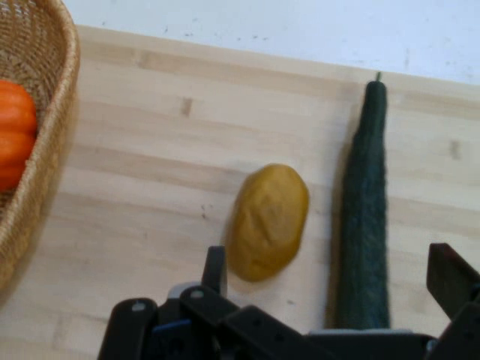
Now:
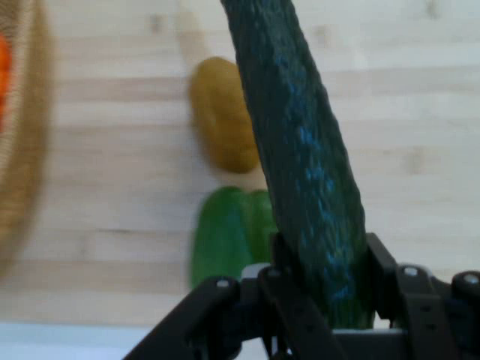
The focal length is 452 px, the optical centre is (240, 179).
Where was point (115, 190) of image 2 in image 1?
[110, 274]
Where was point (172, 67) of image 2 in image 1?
[196, 153]
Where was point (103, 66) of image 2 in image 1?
[125, 137]
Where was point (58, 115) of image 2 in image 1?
[65, 177]
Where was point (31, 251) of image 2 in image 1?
[1, 325]
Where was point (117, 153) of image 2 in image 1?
[120, 232]
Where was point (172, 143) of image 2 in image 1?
[181, 234]
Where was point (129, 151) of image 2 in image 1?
[134, 233]
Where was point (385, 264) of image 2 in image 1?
on the gripper
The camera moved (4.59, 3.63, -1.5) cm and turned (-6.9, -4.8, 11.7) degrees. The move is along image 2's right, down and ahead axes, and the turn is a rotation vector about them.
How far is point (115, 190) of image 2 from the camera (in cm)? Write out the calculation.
Same point in image 1: (110, 274)
Lens distortion: small
Corrected for the turn = (110, 274) rotated by (6.9, 4.8, -11.7) degrees = (168, 237)
Parallax in x = 168 - 115 = 53 px
Pixels from centre = 168 - 240 = -72 px
Depth = (focal length × move right - pixels from centre × move ahead) / parallax = (452 × 4.59 - (-72) × (-1.5)) / 53 = (2074.68 - 108) / 53 = 1966.68 / 53 = 37.1 cm
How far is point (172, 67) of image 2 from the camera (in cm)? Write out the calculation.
Same point in image 1: (196, 153)
Lens distortion: small
Corrected for the turn = (196, 153) rotated by (6.9, 4.8, -11.7) degrees = (223, 104)
Parallax in x = 223 - 172 = 51 px
Pixels from centre = 223 - 240 = -17 px
Depth = (focal length × move right - pixels from centre × move ahead) / parallax = (452 × 4.59 - (-17) × (-1.5)) / 51 = (2074.68 - 25.5) / 51 = 2049.18 / 51 = 40.2 cm
